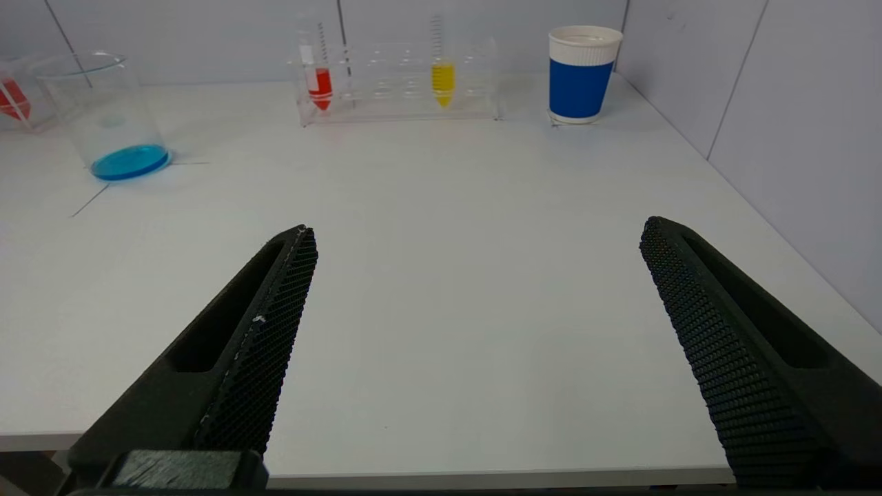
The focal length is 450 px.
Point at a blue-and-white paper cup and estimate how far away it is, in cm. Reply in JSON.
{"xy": [580, 73], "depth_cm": 47.4}
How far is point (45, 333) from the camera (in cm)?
29.1
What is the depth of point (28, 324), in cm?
29.7
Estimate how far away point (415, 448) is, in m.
0.223
